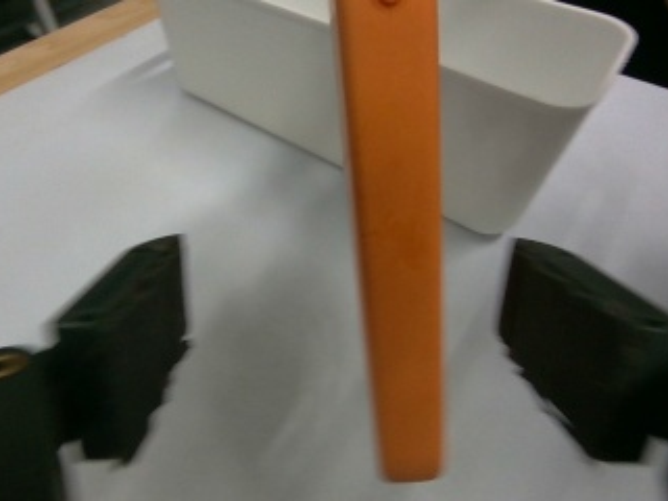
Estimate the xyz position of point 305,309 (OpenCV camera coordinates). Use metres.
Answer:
(-0.015, 0.031, 0.233)

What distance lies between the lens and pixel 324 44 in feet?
0.770

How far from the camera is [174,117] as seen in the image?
324 millimetres

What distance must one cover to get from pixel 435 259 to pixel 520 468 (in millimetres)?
171

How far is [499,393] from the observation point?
0.214m

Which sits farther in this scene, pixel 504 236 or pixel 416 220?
pixel 504 236

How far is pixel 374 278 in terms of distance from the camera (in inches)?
2.56

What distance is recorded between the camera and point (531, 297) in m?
0.088

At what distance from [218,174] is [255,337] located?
0.121m

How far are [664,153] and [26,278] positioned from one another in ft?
1.375

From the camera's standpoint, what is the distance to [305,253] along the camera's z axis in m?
0.256

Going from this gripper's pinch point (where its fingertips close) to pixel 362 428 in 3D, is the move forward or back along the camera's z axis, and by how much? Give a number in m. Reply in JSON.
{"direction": "forward", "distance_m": 0.085}

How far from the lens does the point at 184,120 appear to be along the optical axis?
0.323 metres

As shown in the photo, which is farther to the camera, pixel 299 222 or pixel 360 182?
pixel 299 222

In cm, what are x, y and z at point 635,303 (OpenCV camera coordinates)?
(4.7, 0.8, 7.4)

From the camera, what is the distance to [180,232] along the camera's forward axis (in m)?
0.259

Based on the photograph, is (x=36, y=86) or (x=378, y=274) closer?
(x=378, y=274)

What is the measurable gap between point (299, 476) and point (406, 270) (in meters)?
0.152

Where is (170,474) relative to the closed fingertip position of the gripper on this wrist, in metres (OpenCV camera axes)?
(-0.069, 0.085, 0.067)

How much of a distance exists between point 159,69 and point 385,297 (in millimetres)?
367

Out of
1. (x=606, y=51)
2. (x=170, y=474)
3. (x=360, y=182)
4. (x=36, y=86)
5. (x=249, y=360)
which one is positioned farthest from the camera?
(x=36, y=86)

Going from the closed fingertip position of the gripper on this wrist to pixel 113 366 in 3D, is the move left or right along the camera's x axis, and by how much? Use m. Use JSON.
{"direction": "left", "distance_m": 0.034}

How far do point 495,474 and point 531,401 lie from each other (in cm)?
3.9

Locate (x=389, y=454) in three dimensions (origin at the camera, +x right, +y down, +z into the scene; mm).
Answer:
(9, 34, 77)

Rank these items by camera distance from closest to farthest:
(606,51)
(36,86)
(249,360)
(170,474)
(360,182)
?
(360,182) → (170,474) → (249,360) → (606,51) → (36,86)

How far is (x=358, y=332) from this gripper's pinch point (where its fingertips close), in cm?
11.9

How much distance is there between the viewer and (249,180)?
11.38 inches
